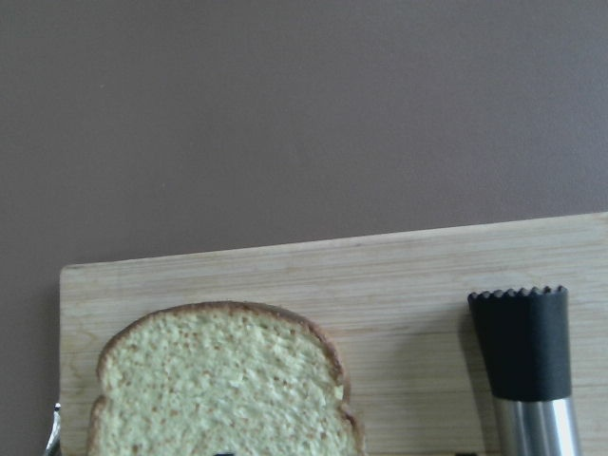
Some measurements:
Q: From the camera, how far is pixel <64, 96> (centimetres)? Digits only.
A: 24.8
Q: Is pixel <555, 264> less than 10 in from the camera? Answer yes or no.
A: yes
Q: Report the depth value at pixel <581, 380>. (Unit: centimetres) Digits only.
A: 16.7
